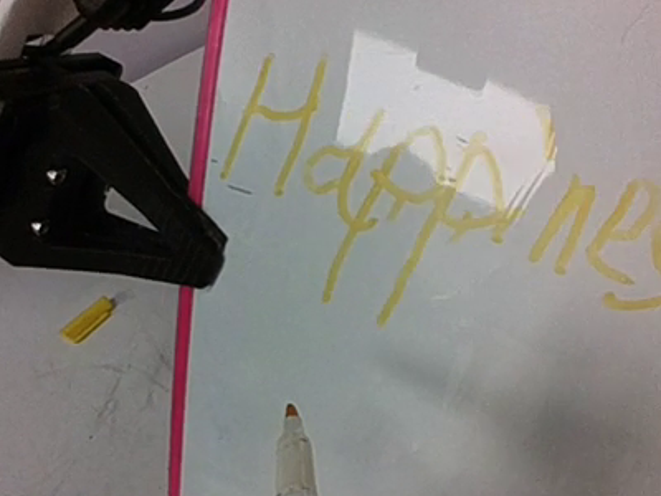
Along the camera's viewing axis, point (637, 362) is 14.2 cm out.
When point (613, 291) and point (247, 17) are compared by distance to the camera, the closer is point (613, 291).
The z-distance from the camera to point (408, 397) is 17.5 cm.
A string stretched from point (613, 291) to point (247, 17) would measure 13.8 cm.
